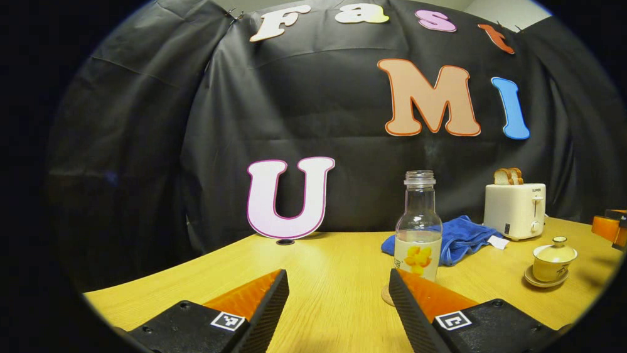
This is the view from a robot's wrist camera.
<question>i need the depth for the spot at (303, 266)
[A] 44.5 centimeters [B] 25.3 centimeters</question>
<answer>[A]</answer>
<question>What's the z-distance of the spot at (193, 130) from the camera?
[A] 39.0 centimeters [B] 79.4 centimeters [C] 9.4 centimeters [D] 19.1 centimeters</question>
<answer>[B]</answer>
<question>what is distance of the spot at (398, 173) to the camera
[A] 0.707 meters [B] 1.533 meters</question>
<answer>[A]</answer>
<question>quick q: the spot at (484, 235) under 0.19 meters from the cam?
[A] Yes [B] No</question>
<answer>[B]</answer>
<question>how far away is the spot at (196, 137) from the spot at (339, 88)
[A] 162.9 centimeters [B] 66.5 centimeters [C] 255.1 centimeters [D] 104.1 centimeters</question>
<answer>[B]</answer>
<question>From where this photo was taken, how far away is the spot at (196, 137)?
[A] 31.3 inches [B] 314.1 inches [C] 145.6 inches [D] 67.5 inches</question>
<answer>[A]</answer>
